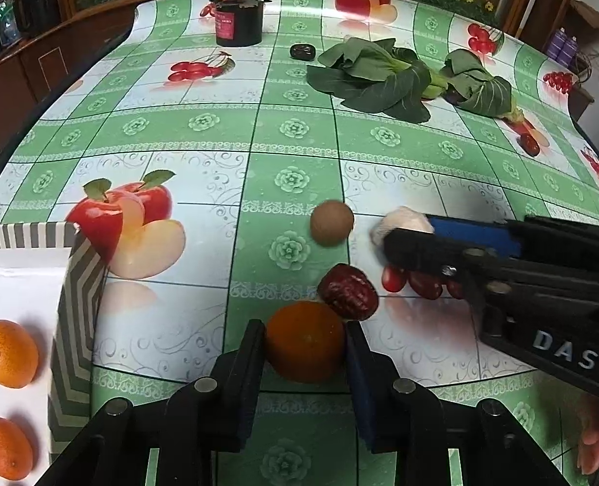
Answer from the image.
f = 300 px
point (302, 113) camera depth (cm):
21.7
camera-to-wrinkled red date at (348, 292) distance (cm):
12.7
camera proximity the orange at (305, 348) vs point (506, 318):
point (506, 318)
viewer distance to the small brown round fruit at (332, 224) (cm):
14.8
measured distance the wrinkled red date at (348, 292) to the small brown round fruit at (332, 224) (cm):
3.7
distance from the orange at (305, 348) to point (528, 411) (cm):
13.7
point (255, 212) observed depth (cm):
16.2
